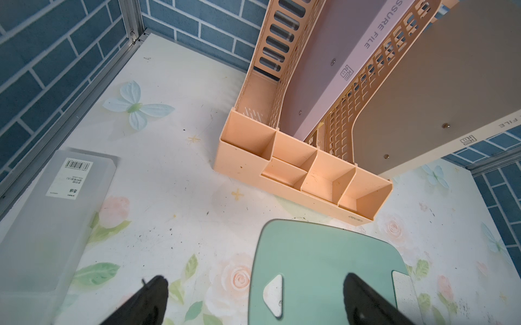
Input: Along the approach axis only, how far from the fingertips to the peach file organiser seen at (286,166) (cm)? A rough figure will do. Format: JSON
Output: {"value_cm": 23}
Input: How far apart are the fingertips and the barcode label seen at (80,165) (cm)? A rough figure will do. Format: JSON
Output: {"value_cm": 31}
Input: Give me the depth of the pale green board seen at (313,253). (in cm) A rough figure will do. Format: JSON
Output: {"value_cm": 34}
